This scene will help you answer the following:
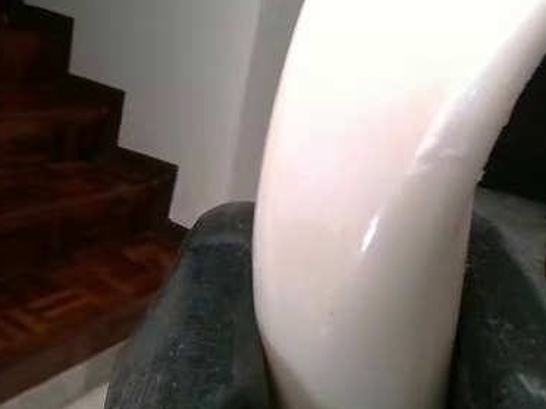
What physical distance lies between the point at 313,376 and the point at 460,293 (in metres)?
0.017

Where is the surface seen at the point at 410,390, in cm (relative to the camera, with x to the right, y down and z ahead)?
(1.4, 1.9, 5.8)

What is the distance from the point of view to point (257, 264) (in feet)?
0.201

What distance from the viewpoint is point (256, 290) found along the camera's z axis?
6.2cm

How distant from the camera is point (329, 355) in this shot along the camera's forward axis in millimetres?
57

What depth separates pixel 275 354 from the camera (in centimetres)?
6.0

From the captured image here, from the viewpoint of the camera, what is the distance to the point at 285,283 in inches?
2.29

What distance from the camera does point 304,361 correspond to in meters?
0.058

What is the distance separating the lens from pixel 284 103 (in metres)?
0.063

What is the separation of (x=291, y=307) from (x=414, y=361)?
13 mm

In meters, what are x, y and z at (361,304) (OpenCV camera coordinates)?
(0.008, 0.009, 0.055)

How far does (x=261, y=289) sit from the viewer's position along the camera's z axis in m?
0.060

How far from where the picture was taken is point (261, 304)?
6.0 cm

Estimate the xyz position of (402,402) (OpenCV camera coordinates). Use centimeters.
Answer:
(1.3, 2.0, 5.9)
